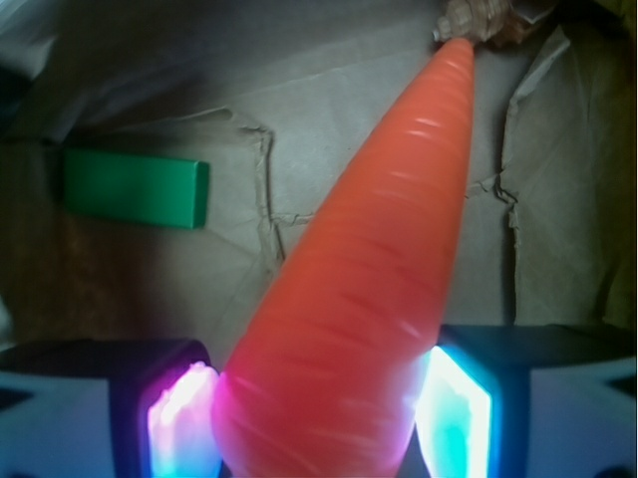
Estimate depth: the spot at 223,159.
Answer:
15.0 cm
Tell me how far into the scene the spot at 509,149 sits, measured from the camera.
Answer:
13.9 cm
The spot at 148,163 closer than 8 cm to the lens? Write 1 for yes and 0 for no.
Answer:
0
